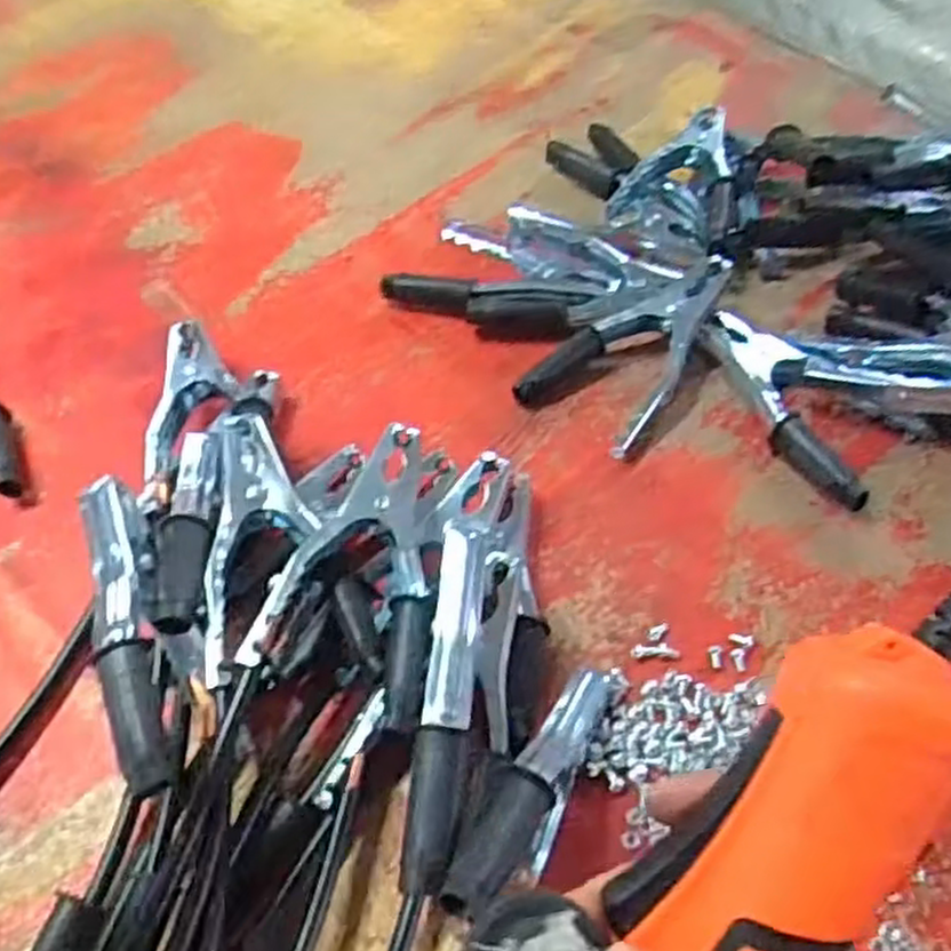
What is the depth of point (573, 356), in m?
0.503
